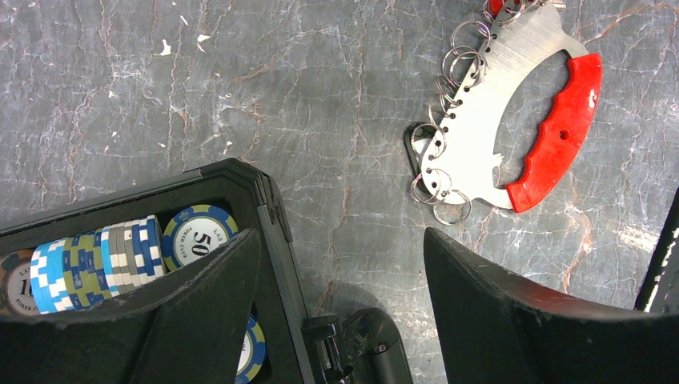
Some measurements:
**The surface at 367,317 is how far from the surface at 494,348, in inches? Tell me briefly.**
Estimated: 5 in.

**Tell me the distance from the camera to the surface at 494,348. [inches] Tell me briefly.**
It's about 3 in away.

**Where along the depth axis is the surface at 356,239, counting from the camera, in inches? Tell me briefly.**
Approximately 9 in.

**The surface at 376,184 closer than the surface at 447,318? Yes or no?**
No.

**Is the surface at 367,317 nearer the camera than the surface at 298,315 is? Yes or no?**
No.

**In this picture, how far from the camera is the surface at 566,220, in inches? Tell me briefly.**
9 in, roughly.

